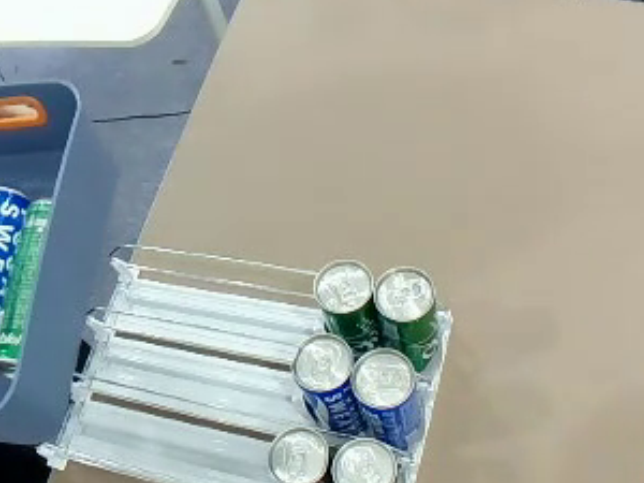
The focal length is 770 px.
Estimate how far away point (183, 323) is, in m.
0.83
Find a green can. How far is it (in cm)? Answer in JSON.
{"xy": [344, 286], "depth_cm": 65.3}
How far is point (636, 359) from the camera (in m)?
0.71
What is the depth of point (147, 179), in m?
2.11
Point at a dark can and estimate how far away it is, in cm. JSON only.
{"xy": [404, 295], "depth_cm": 63.7}
